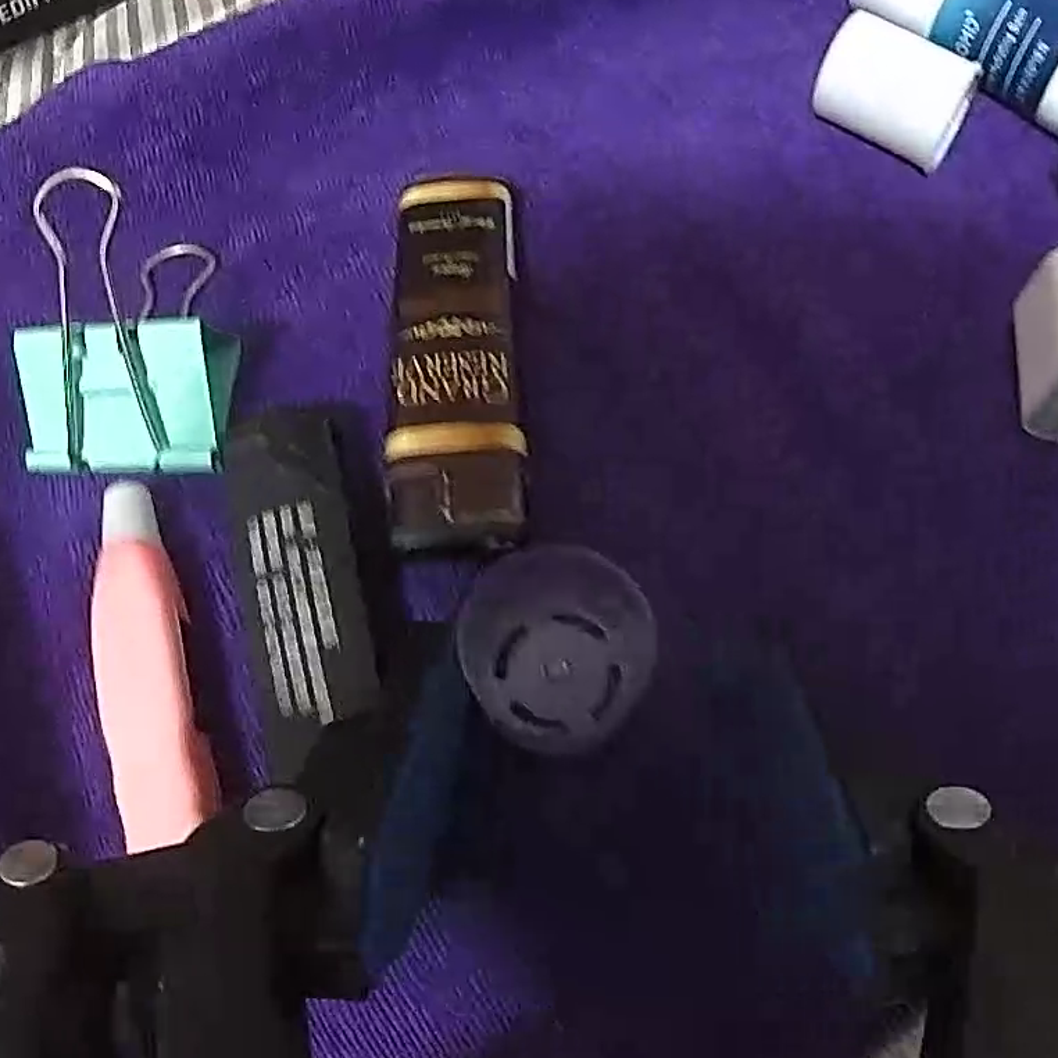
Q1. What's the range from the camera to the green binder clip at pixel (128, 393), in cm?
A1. 13.1 cm, roughly.

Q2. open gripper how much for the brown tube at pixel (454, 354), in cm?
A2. That'd be about 2.1 cm.

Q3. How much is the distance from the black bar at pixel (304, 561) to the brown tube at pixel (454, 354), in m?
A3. About 0.043 m, straight-line.

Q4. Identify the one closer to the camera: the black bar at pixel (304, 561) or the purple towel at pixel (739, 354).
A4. The black bar, by the look of it.

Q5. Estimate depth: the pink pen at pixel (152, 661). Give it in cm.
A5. Estimated at 11.2 cm.

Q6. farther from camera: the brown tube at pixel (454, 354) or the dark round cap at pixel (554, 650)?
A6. My answer is the brown tube.

